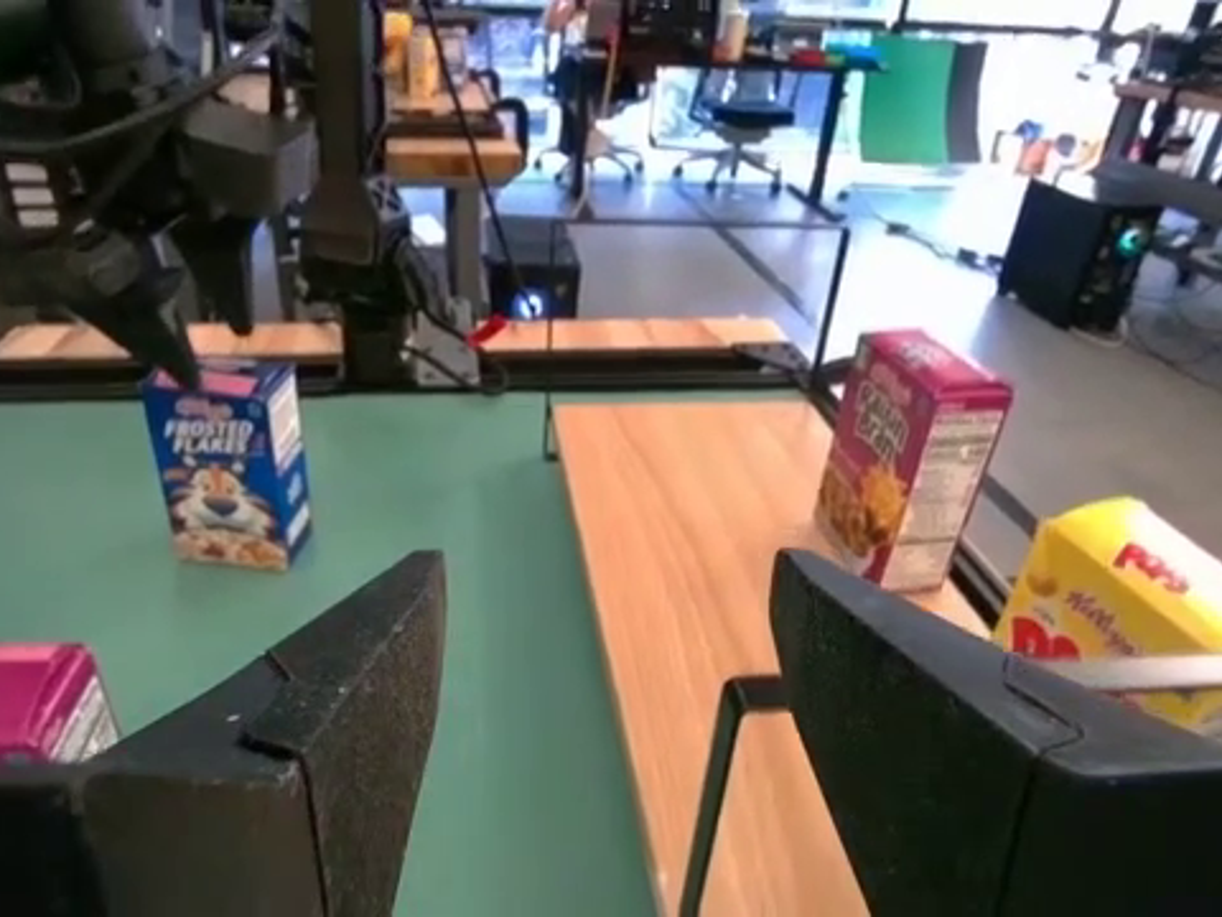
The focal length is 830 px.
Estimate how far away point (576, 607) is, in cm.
48.2
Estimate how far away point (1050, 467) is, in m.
2.222
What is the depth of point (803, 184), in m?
4.017
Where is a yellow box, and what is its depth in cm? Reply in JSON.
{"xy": [1123, 594], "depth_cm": 25.8}
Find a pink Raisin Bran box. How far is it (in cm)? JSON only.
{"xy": [925, 403], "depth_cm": 38.1}
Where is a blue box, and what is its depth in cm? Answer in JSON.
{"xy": [230, 449], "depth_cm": 46.1}
